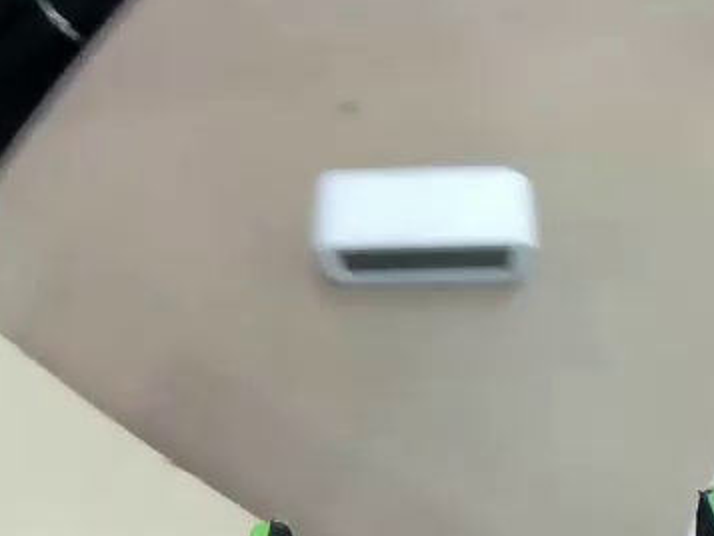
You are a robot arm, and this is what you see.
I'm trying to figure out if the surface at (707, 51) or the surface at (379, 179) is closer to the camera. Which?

surface at (379, 179)

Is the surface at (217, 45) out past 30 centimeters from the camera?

yes

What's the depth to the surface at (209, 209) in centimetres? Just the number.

53.3

